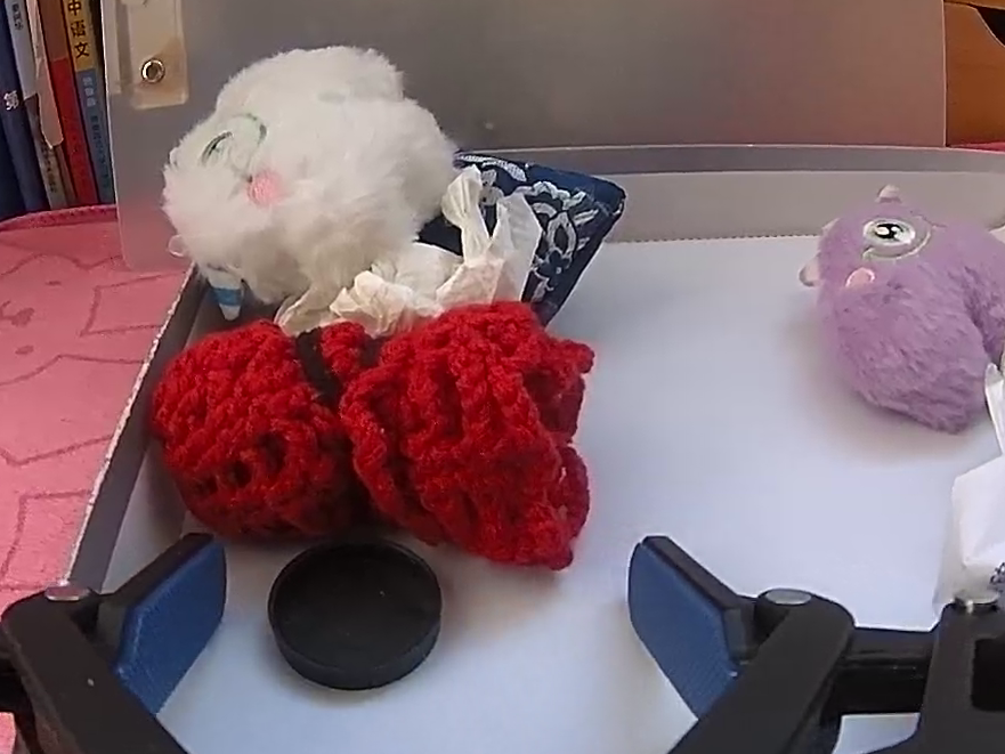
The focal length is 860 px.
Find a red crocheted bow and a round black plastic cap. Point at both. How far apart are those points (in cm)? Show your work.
Red crocheted bow: at (374, 430), depth ≈ 15.4 cm
Round black plastic cap: at (357, 615), depth ≈ 16.0 cm
Difference across the image ≈ 3.7 cm
Depth difference = 16.0 − 15.4 = 0.6 cm
Distance = √(difference across the image² + depth difference²) = √(3.7² + 0.6²) = 3.7 cm
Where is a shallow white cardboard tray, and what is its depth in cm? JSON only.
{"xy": [735, 397], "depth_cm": 21.2}
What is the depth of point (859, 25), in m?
0.278
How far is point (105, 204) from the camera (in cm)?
32.5
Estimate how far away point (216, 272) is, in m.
0.206
